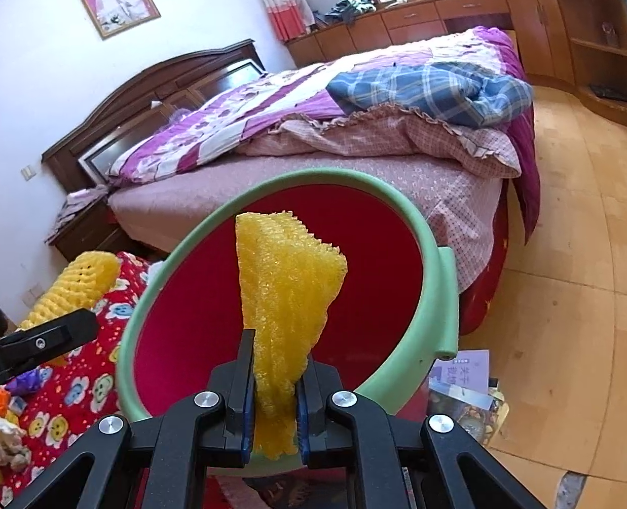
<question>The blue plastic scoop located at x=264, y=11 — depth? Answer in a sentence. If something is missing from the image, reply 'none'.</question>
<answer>none</answer>
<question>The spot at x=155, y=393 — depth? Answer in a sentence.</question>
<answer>Relative to the camera, the spot at x=155, y=393 sits at a depth of 18.6cm.</answer>
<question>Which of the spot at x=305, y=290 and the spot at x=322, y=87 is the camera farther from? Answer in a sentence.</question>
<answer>Out of the spot at x=305, y=290 and the spot at x=322, y=87, the one further from the camera is the spot at x=322, y=87.</answer>
